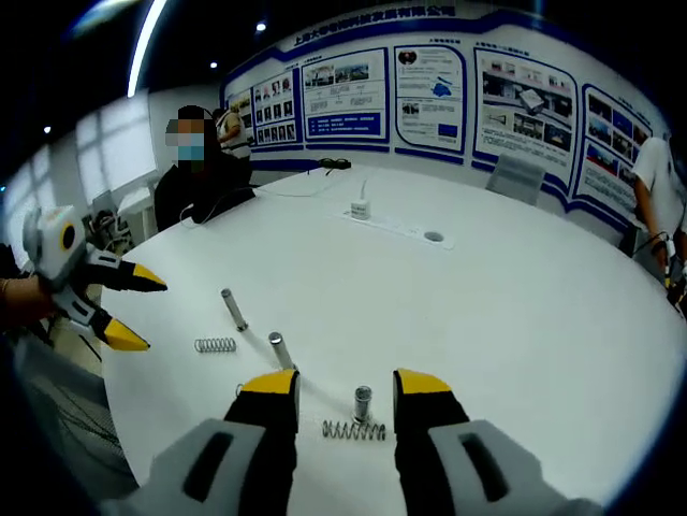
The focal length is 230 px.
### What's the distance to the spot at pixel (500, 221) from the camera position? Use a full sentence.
Seen from the camera, the spot at pixel (500, 221) lies at a depth of 51.0 cm.

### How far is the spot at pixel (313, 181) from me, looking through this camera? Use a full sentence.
The spot at pixel (313, 181) lies at roughly 83.0 cm from the camera.

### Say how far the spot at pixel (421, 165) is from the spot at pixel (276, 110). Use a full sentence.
The direct distance between the spot at pixel (421, 165) and the spot at pixel (276, 110) works out to 223.5 cm.

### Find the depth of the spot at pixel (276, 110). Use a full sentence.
From the lens, the spot at pixel (276, 110) is about 257.8 cm away.

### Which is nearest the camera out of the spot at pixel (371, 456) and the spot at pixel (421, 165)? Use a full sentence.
Between the spot at pixel (371, 456) and the spot at pixel (421, 165), the one closer to the camera is the spot at pixel (371, 456).

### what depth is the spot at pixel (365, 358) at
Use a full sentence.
In camera coordinates, the spot at pixel (365, 358) has a depth of 21.8 cm.

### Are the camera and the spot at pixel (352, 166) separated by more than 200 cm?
No

